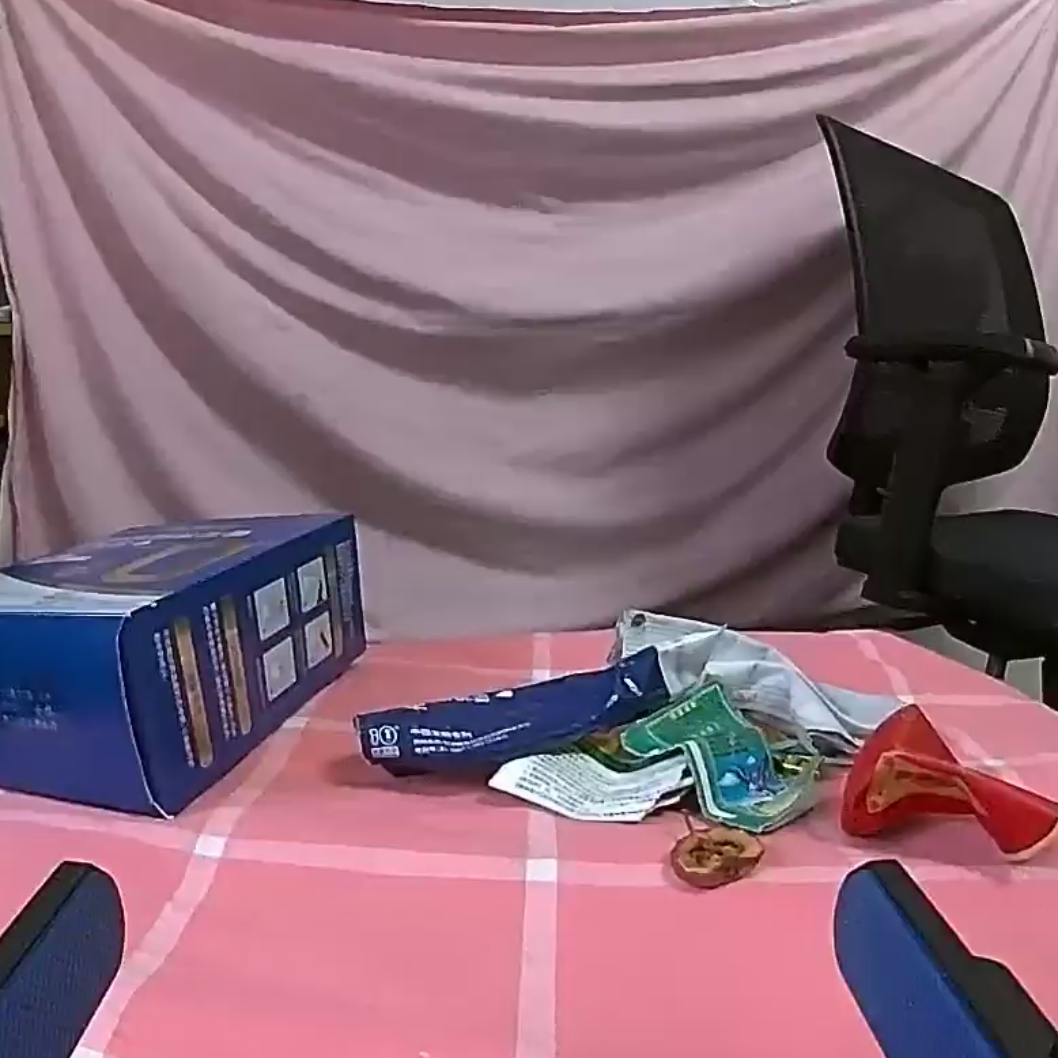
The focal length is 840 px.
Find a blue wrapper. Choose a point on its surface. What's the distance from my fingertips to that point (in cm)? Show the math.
Where the fingertips would meet: at (470, 849), depth ≈ 13.1 cm
Blue wrapper: at (510, 720), depth ≈ 30.6 cm
Forward = object depth − fingertip depth = 30.6 − 13.1 = 17.5 cm
Right of the fingertips ≈ 1.4 cm
Down from the fingertips ≈ -0.2 cm
Total distance = √(forward² + right² + down²) = √(17.5² + 1.4² + (-0.2)²) = 17.6 cm
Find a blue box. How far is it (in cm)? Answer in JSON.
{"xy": [143, 650], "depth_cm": 25.3}
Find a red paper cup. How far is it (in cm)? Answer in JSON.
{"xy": [930, 782], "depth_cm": 24.3}
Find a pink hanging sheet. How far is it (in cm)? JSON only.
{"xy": [535, 297], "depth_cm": 105.5}
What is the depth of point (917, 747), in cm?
24.9
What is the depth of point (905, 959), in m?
0.084
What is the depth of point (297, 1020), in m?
0.185
